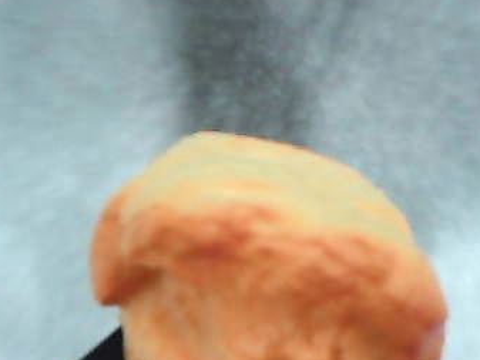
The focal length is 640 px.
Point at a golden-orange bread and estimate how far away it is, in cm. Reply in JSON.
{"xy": [264, 308], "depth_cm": 7.8}
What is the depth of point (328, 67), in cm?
12.6
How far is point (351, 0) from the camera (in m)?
0.121
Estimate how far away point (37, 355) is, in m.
0.156
